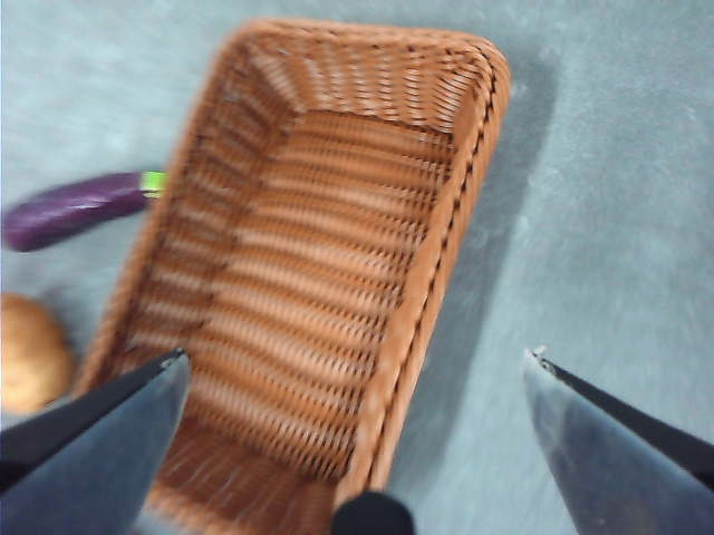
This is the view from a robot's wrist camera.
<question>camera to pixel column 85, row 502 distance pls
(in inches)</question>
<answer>Maybe 3.4in.</answer>
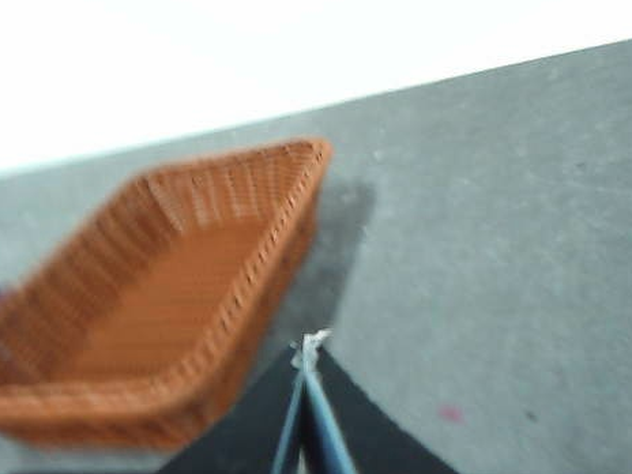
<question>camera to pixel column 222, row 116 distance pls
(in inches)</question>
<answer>Maybe 30.7in.</answer>
